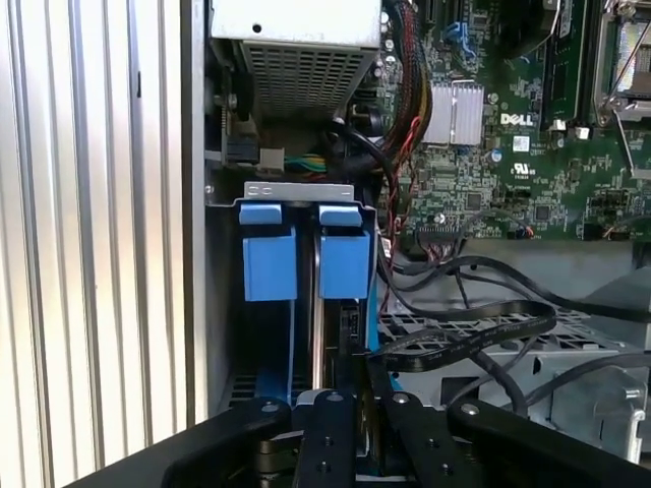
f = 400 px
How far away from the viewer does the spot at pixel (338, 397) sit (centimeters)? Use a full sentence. The camera sees the spot at pixel (338, 397) at a depth of 10.6 centimetres.
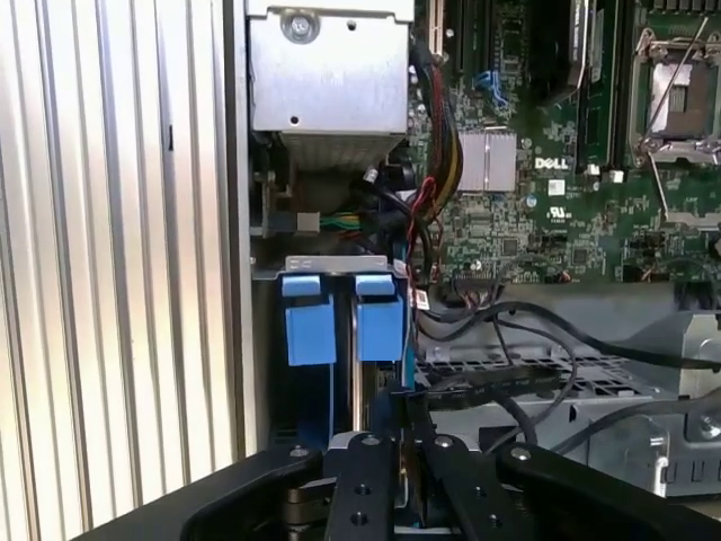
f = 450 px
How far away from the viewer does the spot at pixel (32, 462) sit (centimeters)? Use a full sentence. The camera sees the spot at pixel (32, 462) at a depth of 33.9 centimetres.
